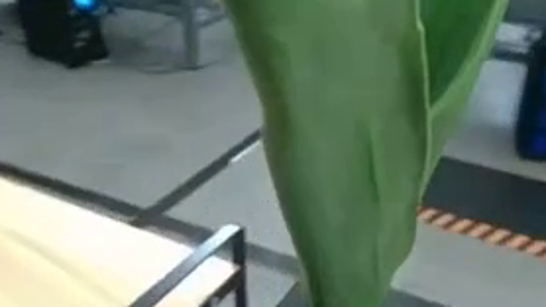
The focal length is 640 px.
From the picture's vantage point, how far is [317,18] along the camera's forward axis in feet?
0.245

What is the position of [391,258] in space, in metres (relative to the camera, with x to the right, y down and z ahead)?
(0.017, 0.015, 0.088)

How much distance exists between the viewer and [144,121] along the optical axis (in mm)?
2993

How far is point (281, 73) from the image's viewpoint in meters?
0.075

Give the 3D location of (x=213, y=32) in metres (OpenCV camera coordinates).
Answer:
(-0.370, -0.747, 4.067)

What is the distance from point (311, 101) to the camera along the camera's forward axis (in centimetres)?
7.7

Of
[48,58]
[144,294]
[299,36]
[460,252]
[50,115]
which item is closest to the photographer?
[299,36]

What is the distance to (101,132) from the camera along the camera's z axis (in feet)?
9.493

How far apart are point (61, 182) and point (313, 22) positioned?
101.55 inches

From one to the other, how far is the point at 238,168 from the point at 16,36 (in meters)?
2.196

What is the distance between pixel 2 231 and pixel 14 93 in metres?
3.029

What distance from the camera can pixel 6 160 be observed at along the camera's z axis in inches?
105.48

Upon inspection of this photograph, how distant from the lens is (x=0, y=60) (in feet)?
12.096

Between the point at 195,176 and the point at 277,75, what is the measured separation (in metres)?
2.499

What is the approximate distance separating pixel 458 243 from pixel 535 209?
0.379 m

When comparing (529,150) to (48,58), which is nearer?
(529,150)

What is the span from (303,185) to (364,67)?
0.016 metres

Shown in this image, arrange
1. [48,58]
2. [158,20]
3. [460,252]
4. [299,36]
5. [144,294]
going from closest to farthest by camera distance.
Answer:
[299,36]
[144,294]
[460,252]
[48,58]
[158,20]

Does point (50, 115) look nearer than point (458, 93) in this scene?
No

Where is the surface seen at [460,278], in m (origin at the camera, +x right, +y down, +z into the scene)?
(0.584, 0.388, 1.945)

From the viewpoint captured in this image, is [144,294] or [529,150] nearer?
[144,294]

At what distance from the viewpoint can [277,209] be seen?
2330 mm

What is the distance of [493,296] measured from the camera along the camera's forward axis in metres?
1.869
